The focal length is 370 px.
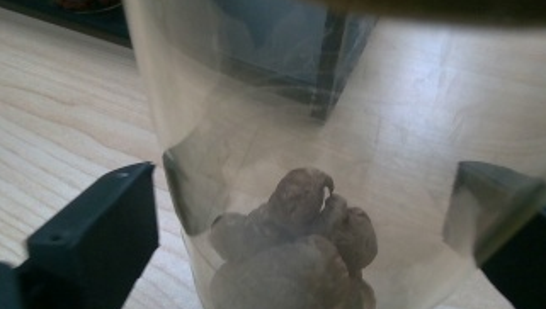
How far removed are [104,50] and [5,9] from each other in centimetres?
10.5

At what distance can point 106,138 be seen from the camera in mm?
203

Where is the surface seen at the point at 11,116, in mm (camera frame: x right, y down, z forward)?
(-150, -22, 211)

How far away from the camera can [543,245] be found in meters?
0.07

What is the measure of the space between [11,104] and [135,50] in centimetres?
8.1

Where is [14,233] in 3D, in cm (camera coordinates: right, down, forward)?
(-11.4, 3.5, 16.3)

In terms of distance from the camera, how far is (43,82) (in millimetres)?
233

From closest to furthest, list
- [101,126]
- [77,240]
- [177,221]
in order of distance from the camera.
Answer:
[77,240] → [177,221] → [101,126]

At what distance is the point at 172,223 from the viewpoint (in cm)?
16.9

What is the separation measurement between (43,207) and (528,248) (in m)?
0.19

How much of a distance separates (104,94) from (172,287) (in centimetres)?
13.6

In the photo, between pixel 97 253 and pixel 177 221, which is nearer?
pixel 97 253

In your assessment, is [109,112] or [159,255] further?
[109,112]

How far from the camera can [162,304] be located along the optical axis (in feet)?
0.47

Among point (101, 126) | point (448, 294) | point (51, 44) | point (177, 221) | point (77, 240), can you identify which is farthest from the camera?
point (51, 44)

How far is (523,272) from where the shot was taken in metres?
0.08

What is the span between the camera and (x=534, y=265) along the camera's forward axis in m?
0.07

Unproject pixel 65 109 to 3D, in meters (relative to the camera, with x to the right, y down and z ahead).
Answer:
(-0.122, -0.026, 0.217)

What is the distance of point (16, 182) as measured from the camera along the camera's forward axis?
7.13 inches

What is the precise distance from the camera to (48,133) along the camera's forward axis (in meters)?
0.20

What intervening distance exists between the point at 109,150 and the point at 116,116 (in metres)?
0.03
